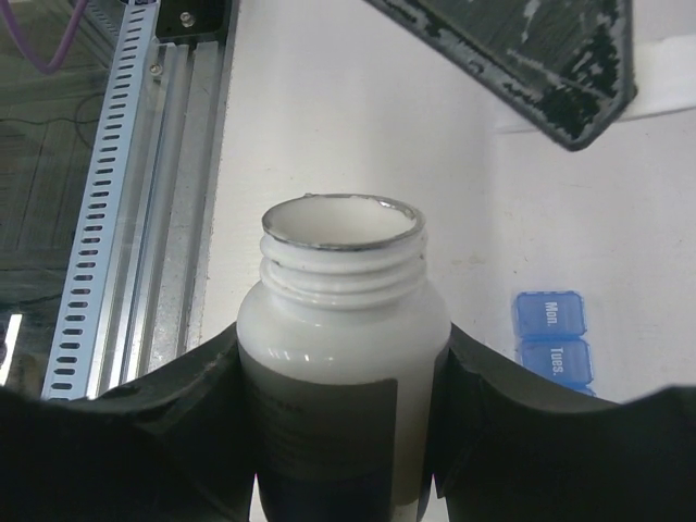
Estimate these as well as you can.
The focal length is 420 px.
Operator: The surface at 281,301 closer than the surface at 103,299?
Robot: yes
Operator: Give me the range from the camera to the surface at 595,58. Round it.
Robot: ~7cm
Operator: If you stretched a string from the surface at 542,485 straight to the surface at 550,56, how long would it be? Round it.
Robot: ~7cm
